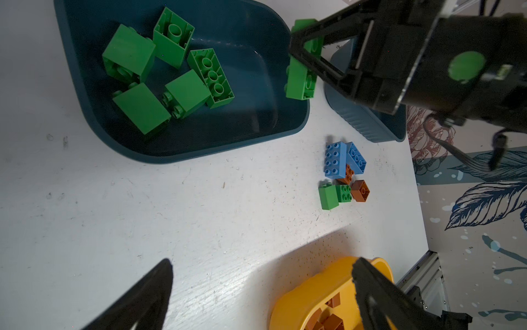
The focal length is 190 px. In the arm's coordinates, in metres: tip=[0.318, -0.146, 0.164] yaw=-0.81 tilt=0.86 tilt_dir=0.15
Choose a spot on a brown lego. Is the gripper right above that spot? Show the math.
Brown lego: pixel (359, 188)
Where the gripper would land: (189, 231)
Error right in the picture ≈ 0.337 m
Error up in the picture ≈ 0.056 m
Picture right, in the arm's axes = (cos(yaw), sin(yaw)) = (cos(-0.81), sin(-0.81)) = (0.689, -0.724)
Picture up, in the arm's axes = (-sin(yaw), cos(yaw)) = (0.724, 0.689)
Move = error right × picture right + error up × picture up = 0.337 × (0.689, -0.724) + 0.056 × (0.724, 0.689) = (0.273, -0.205) m
Goal = tip + move = (0.318, -0.146) + (0.273, -0.205) = (0.591, -0.351) m
Length of the move = √(0.273² + (-0.205)²) = 0.341 m
Lined up (within 0.02 m)? 0.341 ≥ 0.02, so no
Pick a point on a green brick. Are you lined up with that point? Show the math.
Green brick: pixel (129, 56)
Where the gripper would land: (189, 231)
Error right in the picture ≈ -0.075 m
Error up in the picture ≈ 0.157 m
Picture right, in the arm's axes = (cos(yaw), sin(yaw)) = (cos(-0.81), sin(-0.81)) = (0.689, -0.724)
Picture up, in the arm's axes = (-sin(yaw), cos(yaw)) = (0.724, 0.689)
Move = error right × picture right + error up × picture up = -0.075 × (0.689, -0.724) + 0.157 × (0.724, 0.689) = (0.062, 0.162) m
Goal = tip + move = (0.318, -0.146) + (0.062, 0.162) = (0.380, 0.016) m
Length of the move = √(0.062² + 0.162²) = 0.173 m
Lined up (within 0.02 m)? 0.173 ≥ 0.02, so no
